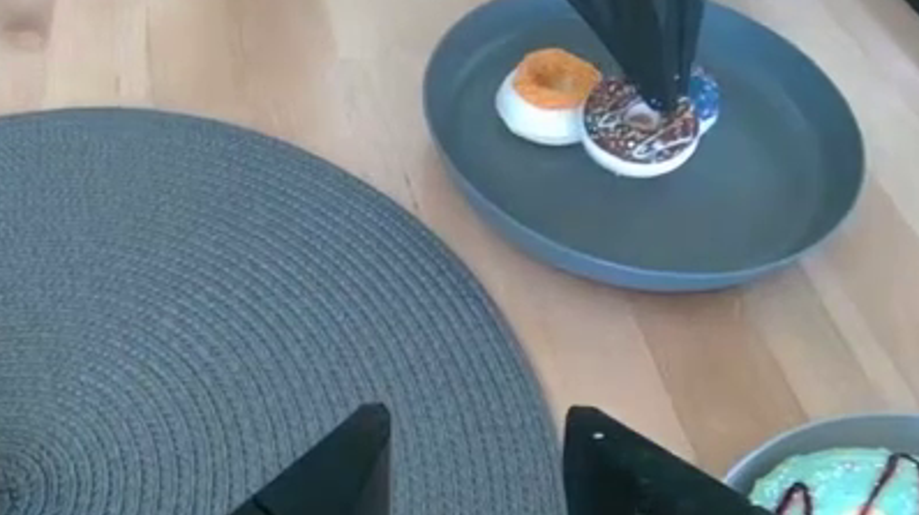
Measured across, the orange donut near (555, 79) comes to 3.3 centimetres.
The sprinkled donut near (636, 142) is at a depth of 31.5 centimetres.
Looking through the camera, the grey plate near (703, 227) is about 31.5 centimetres away.
